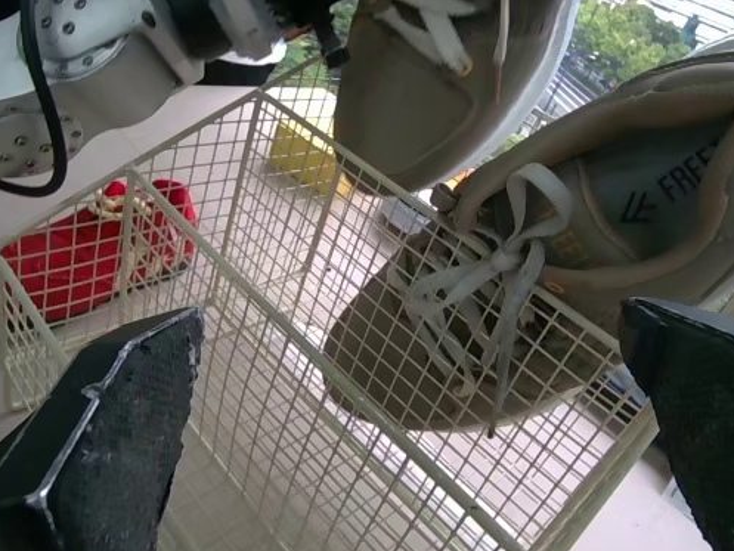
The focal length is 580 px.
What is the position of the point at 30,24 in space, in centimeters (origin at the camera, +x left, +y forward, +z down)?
(13.0, 21.9, -9.7)

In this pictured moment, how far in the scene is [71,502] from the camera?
0.06 meters

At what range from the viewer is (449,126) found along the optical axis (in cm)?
24.9

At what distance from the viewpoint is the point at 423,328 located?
0.26 metres

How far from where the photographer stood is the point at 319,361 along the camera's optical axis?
0.686 feet

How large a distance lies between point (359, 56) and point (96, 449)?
22.9 cm

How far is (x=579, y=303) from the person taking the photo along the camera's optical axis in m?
0.20

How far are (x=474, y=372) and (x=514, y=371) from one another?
1.8cm

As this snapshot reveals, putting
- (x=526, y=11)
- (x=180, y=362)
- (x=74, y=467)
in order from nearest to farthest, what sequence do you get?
(x=74, y=467) → (x=180, y=362) → (x=526, y=11)

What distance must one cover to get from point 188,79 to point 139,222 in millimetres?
86

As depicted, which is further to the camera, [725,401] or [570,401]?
[570,401]

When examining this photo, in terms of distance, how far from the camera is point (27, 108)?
0.757 ft

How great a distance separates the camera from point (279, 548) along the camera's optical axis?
0.30 metres

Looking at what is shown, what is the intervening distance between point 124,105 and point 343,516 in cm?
23.7

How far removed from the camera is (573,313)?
0.672 feet

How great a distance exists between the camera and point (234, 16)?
226 mm

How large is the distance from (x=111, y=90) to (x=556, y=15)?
180 millimetres

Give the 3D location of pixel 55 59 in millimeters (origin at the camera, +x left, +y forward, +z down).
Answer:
(125, 227, -86)

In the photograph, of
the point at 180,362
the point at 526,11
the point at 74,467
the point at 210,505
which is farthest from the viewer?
the point at 210,505

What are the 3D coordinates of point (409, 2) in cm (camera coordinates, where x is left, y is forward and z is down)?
(-1.7, 23.0, -11.1)

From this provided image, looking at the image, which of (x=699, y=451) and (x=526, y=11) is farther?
(x=526, y=11)

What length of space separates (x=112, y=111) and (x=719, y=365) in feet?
0.81
